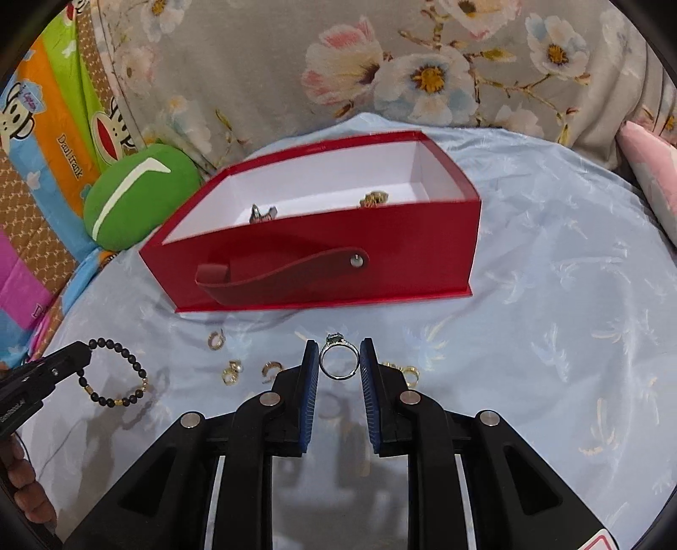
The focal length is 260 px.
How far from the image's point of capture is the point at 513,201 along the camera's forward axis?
29.4cm

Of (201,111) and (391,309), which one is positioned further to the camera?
(201,111)

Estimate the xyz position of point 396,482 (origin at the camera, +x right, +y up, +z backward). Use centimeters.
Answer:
(3.3, -11.6, -11.9)

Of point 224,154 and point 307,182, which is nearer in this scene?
point 307,182

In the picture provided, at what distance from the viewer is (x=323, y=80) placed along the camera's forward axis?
1.365 feet

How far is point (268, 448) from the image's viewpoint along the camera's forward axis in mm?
64

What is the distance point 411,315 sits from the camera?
0.209m

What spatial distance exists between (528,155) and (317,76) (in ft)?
1.448

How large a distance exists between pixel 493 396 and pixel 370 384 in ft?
0.369

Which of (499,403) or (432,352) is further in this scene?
(432,352)

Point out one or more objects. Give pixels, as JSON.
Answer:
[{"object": "silver ring", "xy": [337, 360]}, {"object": "blue palm-print cloth", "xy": [571, 317]}]

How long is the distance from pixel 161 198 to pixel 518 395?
72.8cm

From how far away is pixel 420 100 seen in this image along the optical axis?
16.58 inches

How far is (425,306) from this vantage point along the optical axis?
0.212 metres

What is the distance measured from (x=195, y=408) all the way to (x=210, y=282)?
0.108 m

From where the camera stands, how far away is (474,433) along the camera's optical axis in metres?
0.062

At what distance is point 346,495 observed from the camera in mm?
118

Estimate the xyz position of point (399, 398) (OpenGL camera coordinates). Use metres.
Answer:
(0.019, -0.036, -0.077)
